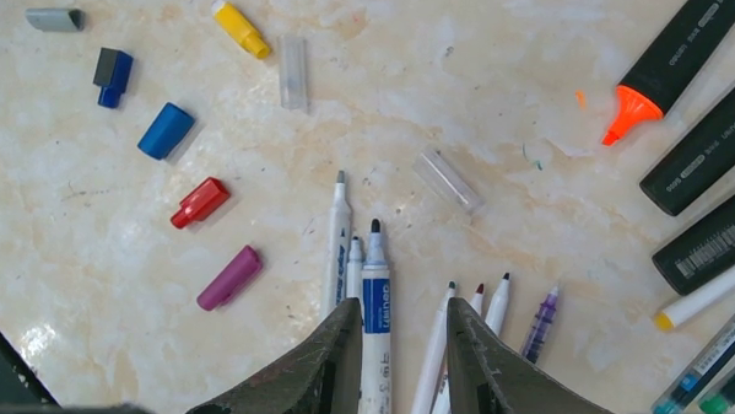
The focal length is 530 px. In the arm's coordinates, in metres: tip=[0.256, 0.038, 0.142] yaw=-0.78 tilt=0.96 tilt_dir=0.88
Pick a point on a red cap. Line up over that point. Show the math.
Red cap: pixel (210, 194)
Going straight down, the gripper lands at: (440, 299)
Gap right in the image ≈ -0.126 m
Gap up in the image ≈ 0.057 m
Image right, in the arm's axes = (cos(yaw), sin(yaw)) = (cos(-0.78), sin(-0.78)) = (0.711, -0.703)
Image up, in the arm's axes = (-sin(yaw), cos(yaw)) = (0.703, 0.711)
Move = gap right × image right + gap up × image up = -0.126 × (0.711, -0.703) + 0.057 × (0.703, 0.711) = (-0.050, 0.129) m
New position = tip + move = (0.256, 0.038) + (-0.050, 0.129) = (0.206, 0.167) m
Length of the move = √((-0.050)² + 0.129²) = 0.138 m
Lined up before the move (within 0.02 m)? 0.138 ≥ 0.02, so no
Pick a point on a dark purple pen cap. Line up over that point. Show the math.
Dark purple pen cap: pixel (243, 268)
Going straight down, the gripper lands at: (440, 299)
Gap right in the image ≈ -0.107 m
Gap up in the image ≈ 0.017 m
Image right, in the arm's axes = (cos(yaw), sin(yaw)) = (cos(-0.78), sin(-0.78)) = (0.711, -0.703)
Image up, in the arm's axes = (-sin(yaw), cos(yaw)) = (0.703, 0.711)
Move = gap right × image right + gap up × image up = -0.107 × (0.711, -0.703) + 0.017 × (0.703, 0.711) = (-0.064, 0.087) m
New position = tip + move = (0.256, 0.038) + (-0.064, 0.087) = (0.192, 0.125) m
Length of the move = √((-0.064)² + 0.087²) = 0.108 m
Lined up before the move (within 0.02 m)? 0.108 ≥ 0.02, so no
